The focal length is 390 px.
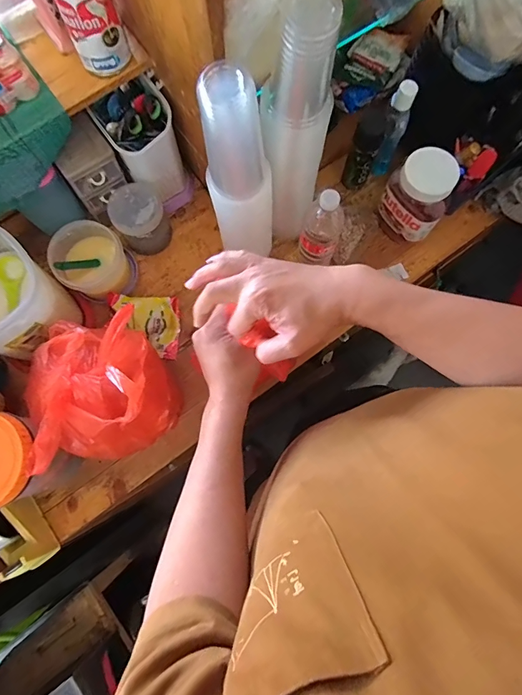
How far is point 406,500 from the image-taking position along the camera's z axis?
10.33 inches

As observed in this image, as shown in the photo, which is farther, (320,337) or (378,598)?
(320,337)

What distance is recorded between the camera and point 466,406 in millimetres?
320

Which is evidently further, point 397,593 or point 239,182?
point 239,182

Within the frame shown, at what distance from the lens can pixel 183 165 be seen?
72.5 cm

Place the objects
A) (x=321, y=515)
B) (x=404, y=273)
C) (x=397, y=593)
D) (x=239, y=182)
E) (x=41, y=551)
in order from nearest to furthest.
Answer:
(x=397, y=593)
(x=321, y=515)
(x=239, y=182)
(x=41, y=551)
(x=404, y=273)

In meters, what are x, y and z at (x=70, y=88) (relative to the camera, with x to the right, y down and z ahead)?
(-0.283, -0.384, 0.573)

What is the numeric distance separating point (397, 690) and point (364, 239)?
65.5cm

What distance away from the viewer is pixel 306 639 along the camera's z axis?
19.2 cm

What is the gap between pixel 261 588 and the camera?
243 millimetres

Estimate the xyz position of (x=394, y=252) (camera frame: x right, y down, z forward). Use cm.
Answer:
(25.4, -18.2, 73.6)

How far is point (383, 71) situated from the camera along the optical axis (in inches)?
28.97

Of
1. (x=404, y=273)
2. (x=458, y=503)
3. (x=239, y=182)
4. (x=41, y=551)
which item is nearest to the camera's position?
(x=458, y=503)

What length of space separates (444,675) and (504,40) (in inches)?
28.31

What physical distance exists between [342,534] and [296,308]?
0.187 meters

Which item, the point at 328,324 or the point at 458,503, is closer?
the point at 458,503

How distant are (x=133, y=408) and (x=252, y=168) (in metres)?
0.340

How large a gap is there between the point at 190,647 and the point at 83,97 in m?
0.696

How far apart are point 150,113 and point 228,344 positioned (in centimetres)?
43.1

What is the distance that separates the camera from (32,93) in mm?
548

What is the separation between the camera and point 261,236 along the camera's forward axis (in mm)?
676

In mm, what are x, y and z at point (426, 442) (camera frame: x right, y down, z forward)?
(133, 76, 310)

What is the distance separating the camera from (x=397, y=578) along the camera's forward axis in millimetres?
202
